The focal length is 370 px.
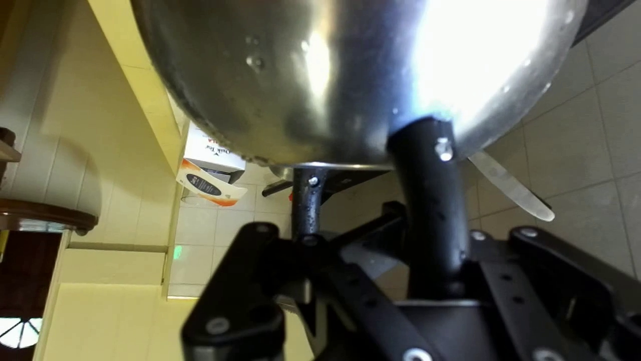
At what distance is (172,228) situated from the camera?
107.1 cm

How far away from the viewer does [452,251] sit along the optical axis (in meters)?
0.108

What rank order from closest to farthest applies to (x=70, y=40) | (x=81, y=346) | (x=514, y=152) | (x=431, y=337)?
1. (x=431, y=337)
2. (x=514, y=152)
3. (x=81, y=346)
4. (x=70, y=40)

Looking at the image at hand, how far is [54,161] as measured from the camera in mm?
1052

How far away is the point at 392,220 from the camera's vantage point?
0.141 metres

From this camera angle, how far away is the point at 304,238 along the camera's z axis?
0.405 ft

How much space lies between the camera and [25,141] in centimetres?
104.7

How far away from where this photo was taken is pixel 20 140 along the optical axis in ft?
3.426

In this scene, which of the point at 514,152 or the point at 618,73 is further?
the point at 514,152

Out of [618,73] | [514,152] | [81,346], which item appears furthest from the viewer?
[81,346]

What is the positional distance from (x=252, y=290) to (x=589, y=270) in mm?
96

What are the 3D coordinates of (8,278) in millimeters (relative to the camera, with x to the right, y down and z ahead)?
(-3050, 935, 3564)

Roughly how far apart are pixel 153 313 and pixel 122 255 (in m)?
0.182

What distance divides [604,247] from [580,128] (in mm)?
137

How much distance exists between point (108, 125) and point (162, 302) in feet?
1.807

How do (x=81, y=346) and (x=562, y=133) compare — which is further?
(x=81, y=346)

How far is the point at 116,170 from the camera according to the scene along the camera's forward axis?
108.7 centimetres

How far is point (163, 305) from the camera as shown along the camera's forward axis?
1.018 metres

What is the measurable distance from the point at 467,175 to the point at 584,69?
9.27 inches

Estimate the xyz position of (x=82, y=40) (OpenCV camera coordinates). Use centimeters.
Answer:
(-75.5, -44.1, 115.0)

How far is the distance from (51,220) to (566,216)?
1072 millimetres

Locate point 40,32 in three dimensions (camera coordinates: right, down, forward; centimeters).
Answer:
(-86.7, -45.7, 112.6)

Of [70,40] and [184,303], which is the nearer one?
[184,303]
